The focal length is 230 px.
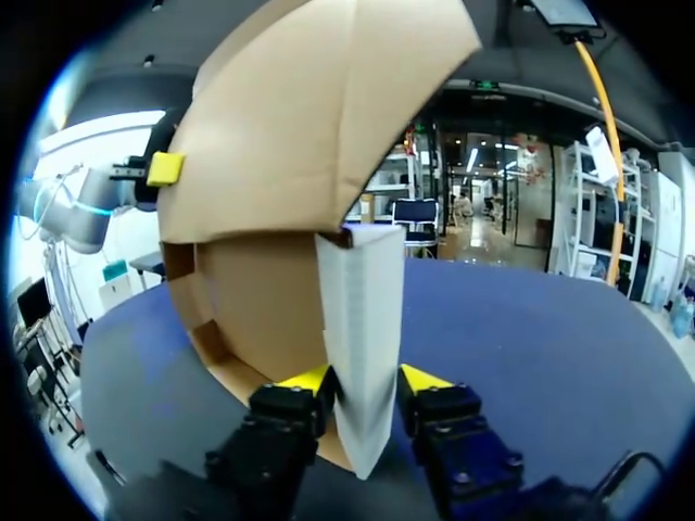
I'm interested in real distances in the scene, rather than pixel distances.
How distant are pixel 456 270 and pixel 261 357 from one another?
0.419 m

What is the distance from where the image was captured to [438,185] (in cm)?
234.8

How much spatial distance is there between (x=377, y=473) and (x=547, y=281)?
1.585 feet

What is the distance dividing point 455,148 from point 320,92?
4096mm

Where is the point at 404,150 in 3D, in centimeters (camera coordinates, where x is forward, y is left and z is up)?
(220.0, -45.4, 141.6)

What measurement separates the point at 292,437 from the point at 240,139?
107 millimetres

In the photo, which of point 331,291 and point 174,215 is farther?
point 174,215

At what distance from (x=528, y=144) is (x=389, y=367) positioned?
11.879 ft

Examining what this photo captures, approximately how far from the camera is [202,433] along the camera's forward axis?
0.116m

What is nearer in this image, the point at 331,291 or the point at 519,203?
the point at 331,291

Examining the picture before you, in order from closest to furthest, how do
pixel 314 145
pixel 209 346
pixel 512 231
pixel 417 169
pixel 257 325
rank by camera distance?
pixel 314 145 < pixel 257 325 < pixel 209 346 < pixel 417 169 < pixel 512 231

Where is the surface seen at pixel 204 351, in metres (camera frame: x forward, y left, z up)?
(0.194, 0.172, -0.079)

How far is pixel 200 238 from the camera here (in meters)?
0.087

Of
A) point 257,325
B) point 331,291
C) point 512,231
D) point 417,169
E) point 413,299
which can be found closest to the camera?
point 331,291

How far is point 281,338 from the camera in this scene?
0.146 meters

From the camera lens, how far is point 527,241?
2796 millimetres

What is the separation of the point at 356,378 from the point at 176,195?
160 mm

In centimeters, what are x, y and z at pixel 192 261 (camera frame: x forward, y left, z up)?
(18.4, 17.3, 1.8)

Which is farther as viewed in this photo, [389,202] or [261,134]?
[389,202]

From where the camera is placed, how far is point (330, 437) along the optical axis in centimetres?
13.3

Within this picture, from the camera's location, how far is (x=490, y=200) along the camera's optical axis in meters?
3.365

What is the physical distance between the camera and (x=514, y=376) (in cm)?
16.7

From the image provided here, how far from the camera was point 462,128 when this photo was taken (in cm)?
275.2
